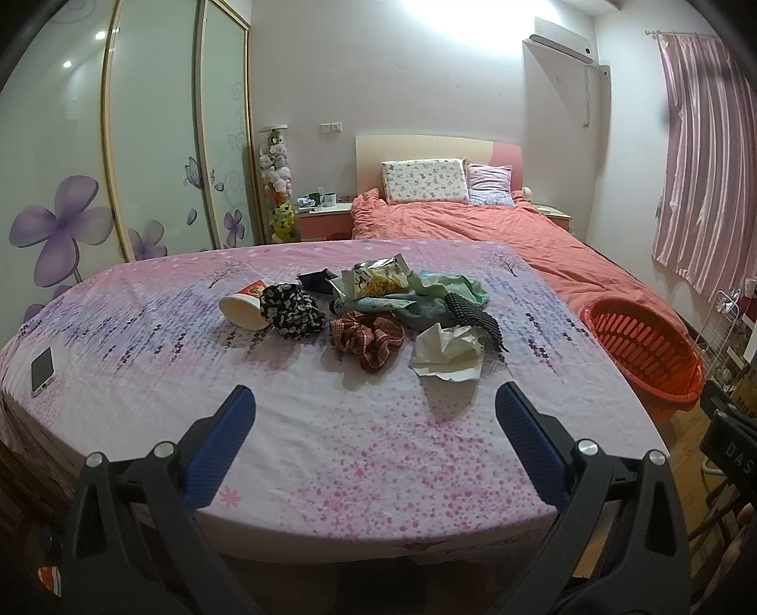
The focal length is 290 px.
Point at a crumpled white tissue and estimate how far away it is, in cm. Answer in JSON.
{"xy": [447, 353], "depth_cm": 29.3}
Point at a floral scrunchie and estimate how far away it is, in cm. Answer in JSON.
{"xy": [291, 310], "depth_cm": 33.0}
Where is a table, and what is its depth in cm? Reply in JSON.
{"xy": [331, 454], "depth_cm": 22.1}
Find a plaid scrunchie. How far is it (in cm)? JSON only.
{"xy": [368, 336], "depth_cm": 30.1}
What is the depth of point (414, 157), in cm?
215.6
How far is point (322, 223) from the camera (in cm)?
214.6
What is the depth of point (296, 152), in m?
2.14
